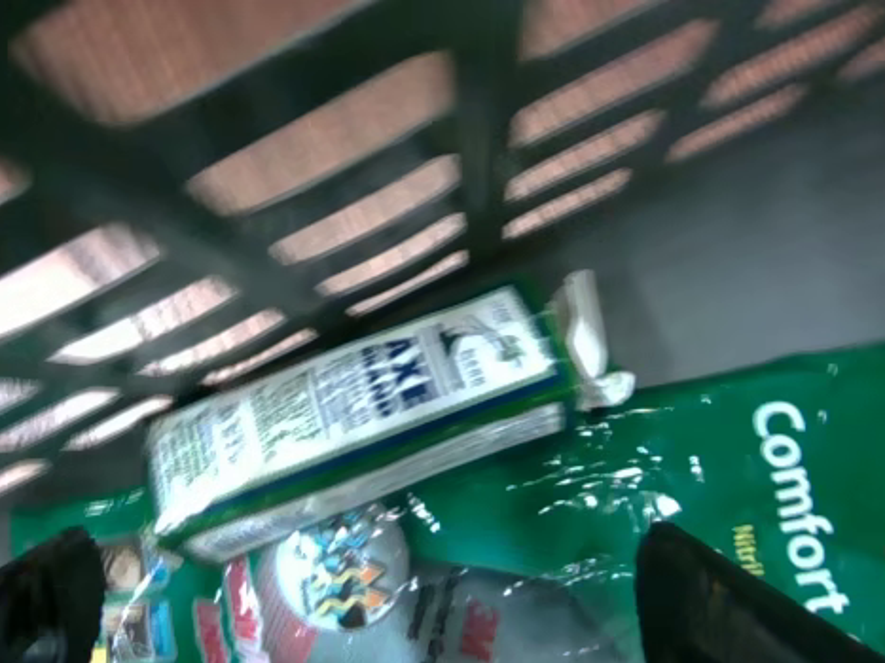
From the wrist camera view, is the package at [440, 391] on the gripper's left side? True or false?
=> false
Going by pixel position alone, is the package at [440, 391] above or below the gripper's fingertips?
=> In the photo, the package at [440, 391] is above the gripper's fingertips.
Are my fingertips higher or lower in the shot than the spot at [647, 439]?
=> The fingertips are lower in the shot.
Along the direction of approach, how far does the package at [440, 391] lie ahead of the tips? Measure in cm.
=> 3.2 cm in the pointing direction.
